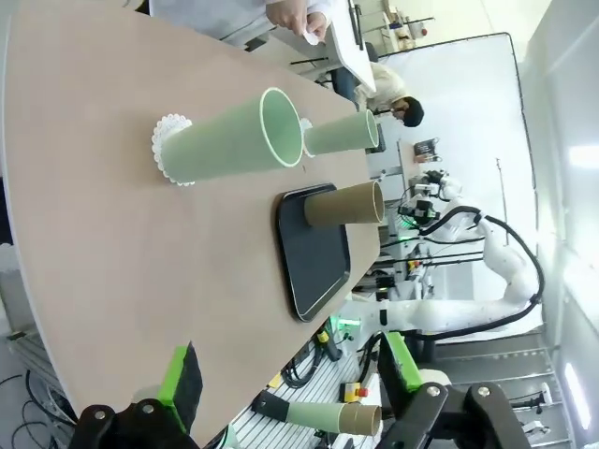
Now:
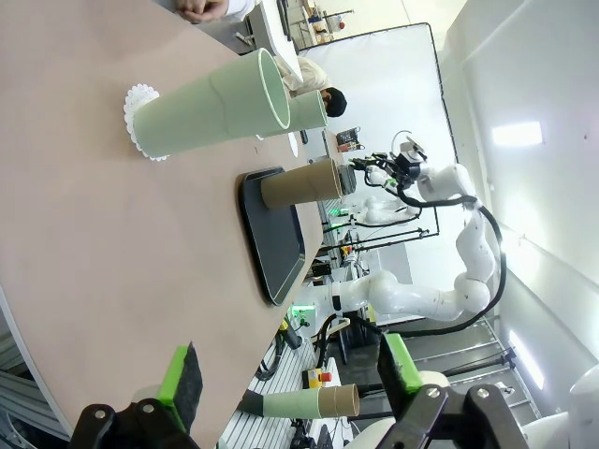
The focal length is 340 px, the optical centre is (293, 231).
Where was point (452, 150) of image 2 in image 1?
[530, 169]
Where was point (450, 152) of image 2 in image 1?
[528, 171]
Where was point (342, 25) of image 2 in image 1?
[424, 32]
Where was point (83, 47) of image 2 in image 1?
[112, 84]
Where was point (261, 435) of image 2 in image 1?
[281, 439]
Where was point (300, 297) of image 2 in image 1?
[348, 312]
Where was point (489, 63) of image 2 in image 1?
[569, 79]
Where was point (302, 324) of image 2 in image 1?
[346, 337]
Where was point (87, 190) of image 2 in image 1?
[110, 216]
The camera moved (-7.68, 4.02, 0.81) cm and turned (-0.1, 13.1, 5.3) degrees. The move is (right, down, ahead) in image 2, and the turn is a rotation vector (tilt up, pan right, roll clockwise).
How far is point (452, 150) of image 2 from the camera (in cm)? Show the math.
In image 1: (530, 169)
Lens distortion: too large to triangulate
Depth ≈ 344.3 cm
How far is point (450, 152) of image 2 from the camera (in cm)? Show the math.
In image 1: (528, 171)
Lens distortion: too large to triangulate
Depth ≈ 343.9 cm
